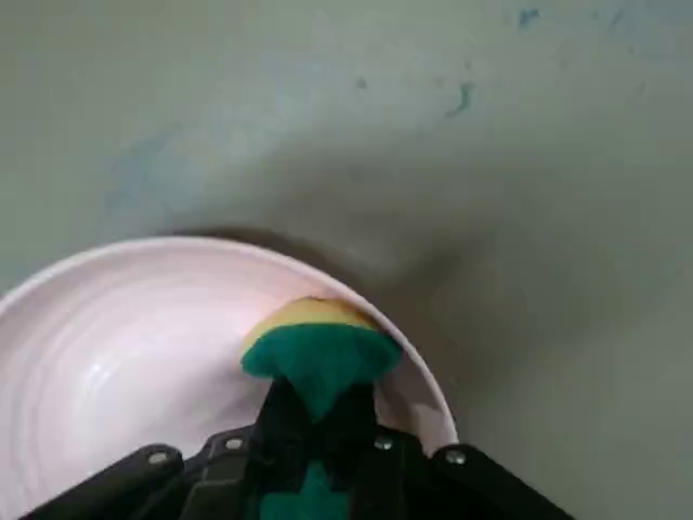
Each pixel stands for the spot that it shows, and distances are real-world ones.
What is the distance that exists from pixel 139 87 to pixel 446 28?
0.365 feet

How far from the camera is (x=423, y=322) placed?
0.169 metres

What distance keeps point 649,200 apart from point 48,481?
265mm

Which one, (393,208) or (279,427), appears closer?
(279,427)

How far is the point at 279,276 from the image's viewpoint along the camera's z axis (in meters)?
0.152

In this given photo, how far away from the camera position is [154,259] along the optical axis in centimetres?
14.5

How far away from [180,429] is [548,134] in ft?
0.612

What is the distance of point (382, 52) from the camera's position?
147 mm

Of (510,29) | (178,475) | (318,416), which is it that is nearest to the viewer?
(178,475)

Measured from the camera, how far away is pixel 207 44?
0.480ft

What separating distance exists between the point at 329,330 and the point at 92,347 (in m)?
0.099

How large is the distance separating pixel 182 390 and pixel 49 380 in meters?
0.052

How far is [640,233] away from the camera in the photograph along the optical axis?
16.1 cm

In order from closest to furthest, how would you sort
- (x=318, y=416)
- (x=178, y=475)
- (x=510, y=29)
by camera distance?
(x=178, y=475) < (x=318, y=416) < (x=510, y=29)

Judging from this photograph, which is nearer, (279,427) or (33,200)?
(279,427)

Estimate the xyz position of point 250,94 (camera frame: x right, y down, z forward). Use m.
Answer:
(-0.036, -0.061, 0.150)

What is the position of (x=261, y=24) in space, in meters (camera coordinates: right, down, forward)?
(-0.031, -0.084, 0.145)

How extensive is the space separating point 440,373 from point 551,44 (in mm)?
130

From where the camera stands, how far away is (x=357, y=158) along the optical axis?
155 millimetres

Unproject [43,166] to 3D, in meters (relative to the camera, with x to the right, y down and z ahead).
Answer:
(-0.115, -0.037, 0.155)

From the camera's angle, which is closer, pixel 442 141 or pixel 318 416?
pixel 318 416

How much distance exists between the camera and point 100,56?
14.7 cm

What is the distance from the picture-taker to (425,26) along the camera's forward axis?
14.5cm
